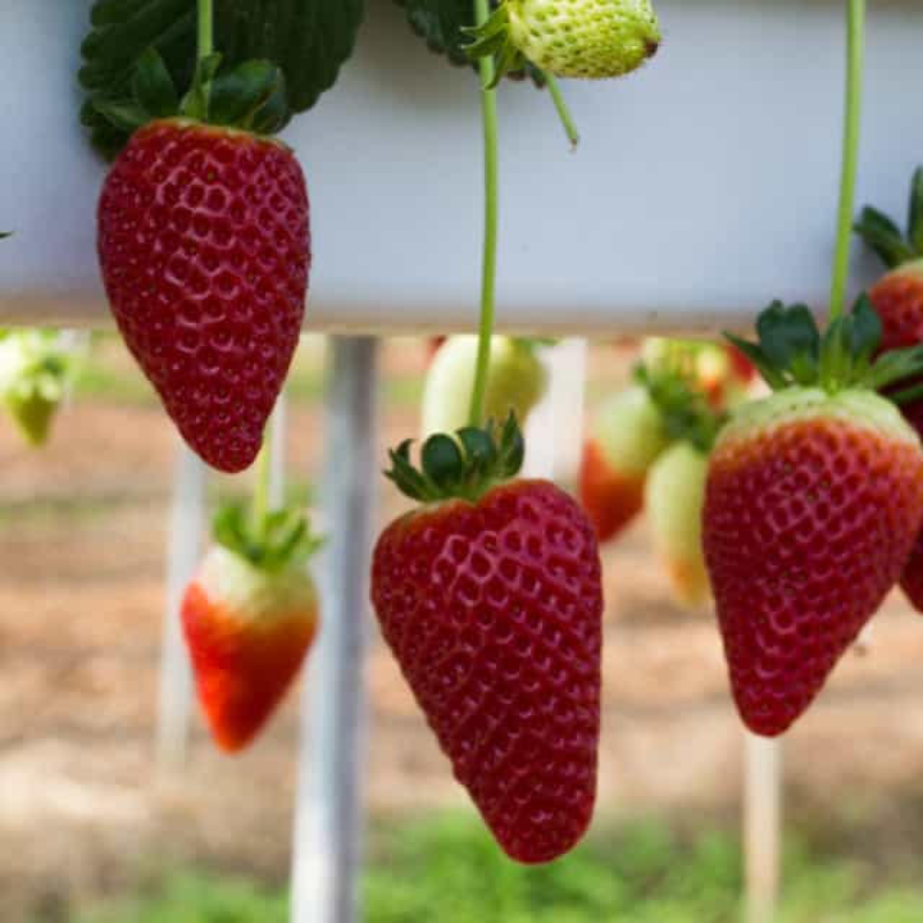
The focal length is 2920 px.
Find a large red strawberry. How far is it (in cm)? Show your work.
Position in the image: (498, 633)
Edge pixels: (459, 434), (550, 858)
Apparent span = √((550 - 459)² + (858 - 434)²) = 434 px
Real span ≈ 6.4 cm
Depth = focal length × real span / apparent span = 2920 × 6.4 / 434 = 43.1 cm
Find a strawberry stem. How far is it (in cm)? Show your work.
Position in the image: (263, 486)
Edge pixels: (258, 537), (273, 414)
Apparent span = √((273 - 258)² + (537 - 414)²) = 124 px
Real span ≈ 2.5 cm
Depth = focal length × real span / apparent span = 2920 × 2.5 / 124 = 58.9 cm
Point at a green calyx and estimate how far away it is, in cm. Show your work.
Position in the image: (205, 95)
Edge pixels: (93, 100), (286, 95)
Apparent span = √((286 - 93)² + (100 - 95)²) = 193 px
Real span ≈ 2.8 cm
Depth = focal length × real span / apparent span = 2920 × 2.8 / 193 = 42.4 cm
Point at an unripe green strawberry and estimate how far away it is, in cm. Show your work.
Position in the image: (679, 519)
Edge pixels: (674, 444), (687, 604)
Apparent span = √((687 - 674)² + (604 - 444)²) = 161 px
Real span ≈ 3.9 cm
Depth = focal length × real span / apparent span = 2920 × 3.9 / 161 = 70.7 cm
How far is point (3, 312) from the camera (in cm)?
43.2
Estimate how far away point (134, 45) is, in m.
0.423
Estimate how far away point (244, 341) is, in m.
0.411
